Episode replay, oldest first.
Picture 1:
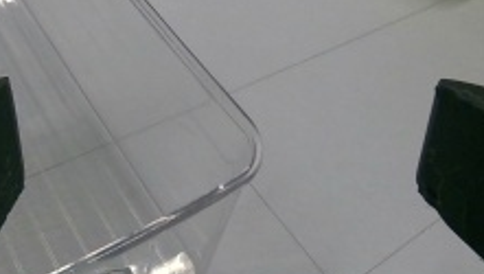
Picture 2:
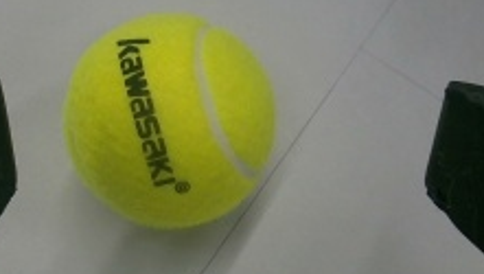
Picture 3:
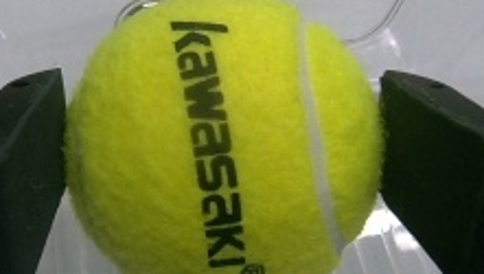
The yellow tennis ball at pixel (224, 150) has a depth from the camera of 68 millimeters.
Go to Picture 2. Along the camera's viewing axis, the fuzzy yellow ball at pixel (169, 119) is 122 millimeters out.
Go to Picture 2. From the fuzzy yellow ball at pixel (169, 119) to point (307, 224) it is 82 millimeters.
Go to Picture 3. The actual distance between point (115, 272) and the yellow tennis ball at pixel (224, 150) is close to 106 millimeters.
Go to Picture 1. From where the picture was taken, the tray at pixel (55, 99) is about 185 millimeters away.
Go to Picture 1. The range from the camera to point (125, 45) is 213 millimeters.
